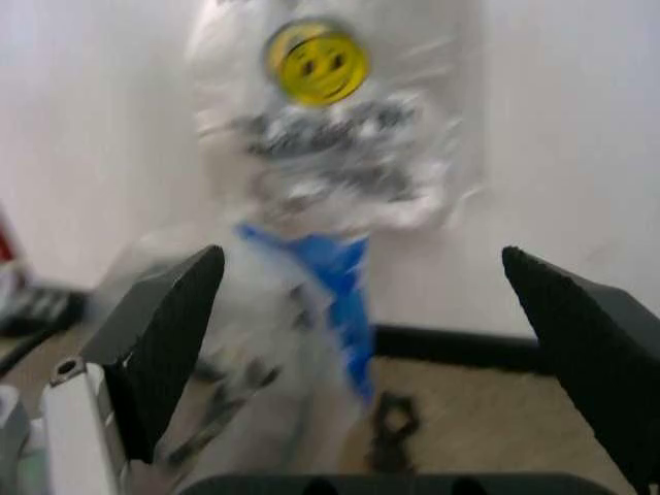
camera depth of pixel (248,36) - 381 millimetres
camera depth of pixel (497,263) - 445 millimetres
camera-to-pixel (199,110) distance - 429 millimetres
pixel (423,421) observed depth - 474 millimetres
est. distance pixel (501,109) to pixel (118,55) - 531 millimetres
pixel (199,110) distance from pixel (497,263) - 419 millimetres
